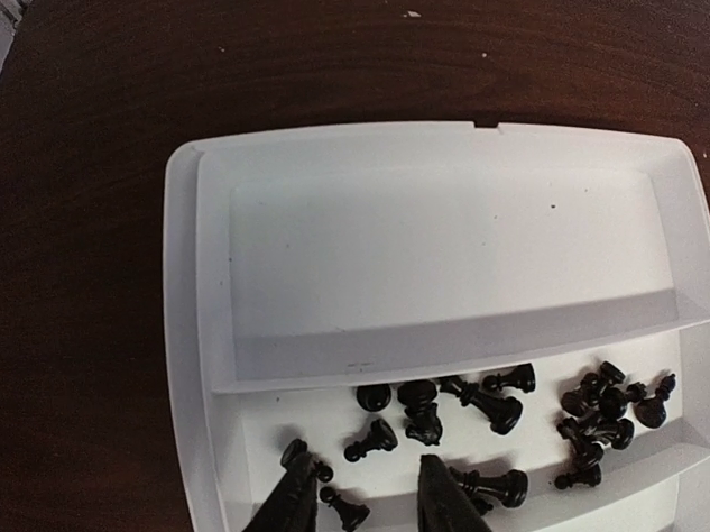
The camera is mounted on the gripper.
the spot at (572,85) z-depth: 21 centimeters.
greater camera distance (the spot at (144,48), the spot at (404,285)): The spot at (144,48).
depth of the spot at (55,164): 19 centimeters.
